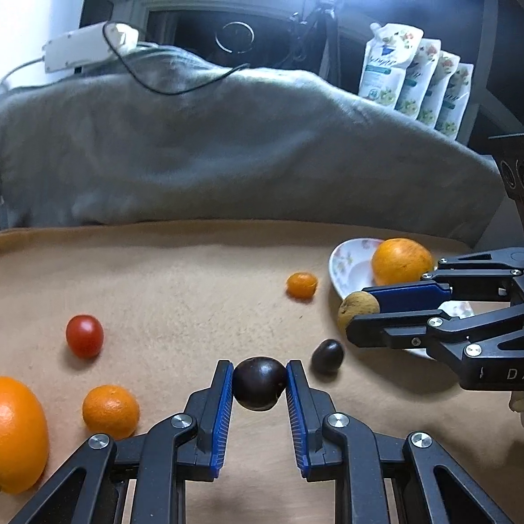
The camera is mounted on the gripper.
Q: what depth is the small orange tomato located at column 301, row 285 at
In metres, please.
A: Estimated at 0.251m.
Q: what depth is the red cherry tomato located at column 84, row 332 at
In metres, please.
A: Estimated at 0.167m.
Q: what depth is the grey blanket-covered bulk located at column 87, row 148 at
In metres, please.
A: Estimated at 0.214m.
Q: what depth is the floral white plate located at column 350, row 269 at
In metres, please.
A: Estimated at 0.277m.
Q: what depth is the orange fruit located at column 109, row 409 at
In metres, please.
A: Estimated at 0.130m.
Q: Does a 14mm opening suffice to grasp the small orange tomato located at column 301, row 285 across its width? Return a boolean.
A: false
